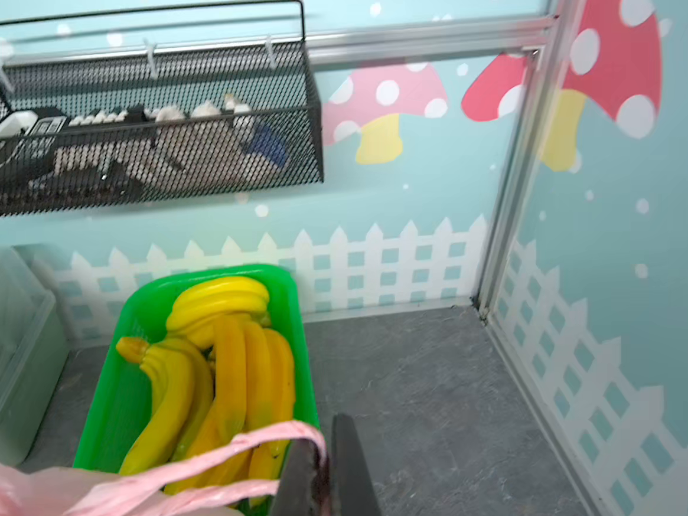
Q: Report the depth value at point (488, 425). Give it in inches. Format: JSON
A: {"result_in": 22.9}
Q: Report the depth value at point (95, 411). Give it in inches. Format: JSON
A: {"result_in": 18.6}
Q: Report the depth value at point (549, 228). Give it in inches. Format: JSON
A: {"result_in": 23.5}
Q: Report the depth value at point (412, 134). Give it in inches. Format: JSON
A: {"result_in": 23.4}
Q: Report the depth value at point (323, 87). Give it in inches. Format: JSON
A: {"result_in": 21.0}
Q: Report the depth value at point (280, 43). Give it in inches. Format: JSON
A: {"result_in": 18.1}
